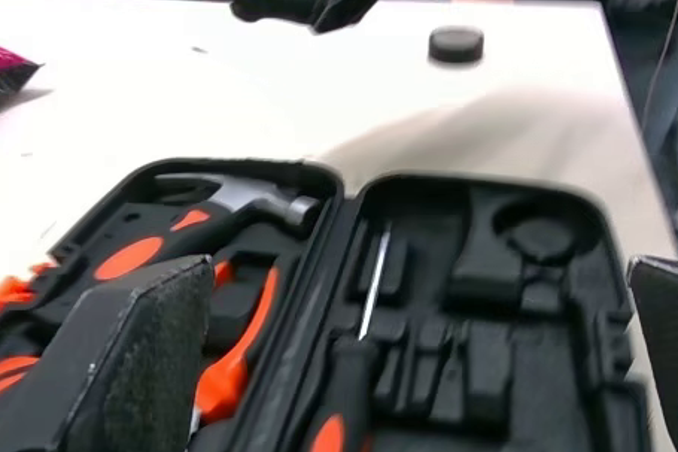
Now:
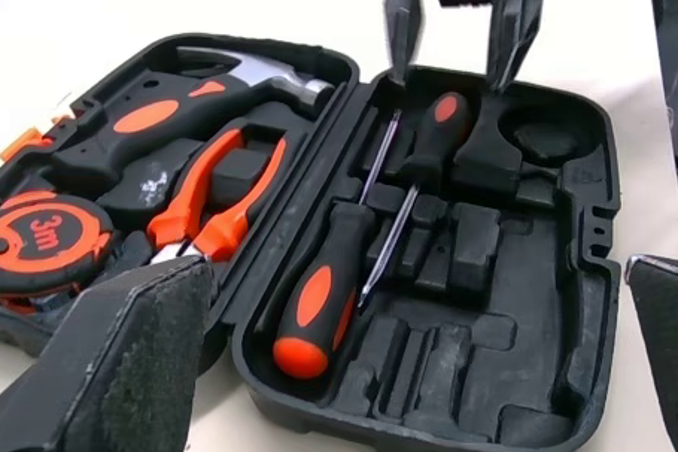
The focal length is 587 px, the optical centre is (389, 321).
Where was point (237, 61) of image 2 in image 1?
[218, 185]
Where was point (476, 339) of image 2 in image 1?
out of view
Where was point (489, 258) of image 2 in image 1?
[505, 381]
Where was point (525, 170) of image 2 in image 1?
[527, 274]
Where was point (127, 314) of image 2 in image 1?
on the gripper
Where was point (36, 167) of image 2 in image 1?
[16, 326]
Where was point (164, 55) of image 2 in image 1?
[143, 186]
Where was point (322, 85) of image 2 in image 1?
[308, 203]
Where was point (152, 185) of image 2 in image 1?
hidden
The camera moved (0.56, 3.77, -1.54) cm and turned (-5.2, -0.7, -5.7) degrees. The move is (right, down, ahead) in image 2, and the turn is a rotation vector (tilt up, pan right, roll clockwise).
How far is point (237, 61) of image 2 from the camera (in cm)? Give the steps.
Same point in image 1: (218, 185)
Lens distortion: small
With the camera's turn undone = (218, 185) rotated by (5.2, 0.7, 5.7) degrees = (239, 112)
Shift in y = 112 - 61 = 51 px
Pixels from centre = 112 - 321 = -209 px
Depth = (focal length * move down - pixels from centre * move ahead) / shift = (587 * 3.77 - (-209) * (-1.54)) / 51 = (2212.99 - 321.86) / 51 = 1891.13 / 51 = 37.1 cm
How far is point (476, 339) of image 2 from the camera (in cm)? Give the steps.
Same point in image 1: out of view, so can't triangulate
Estimated depth ~ 25.3 cm
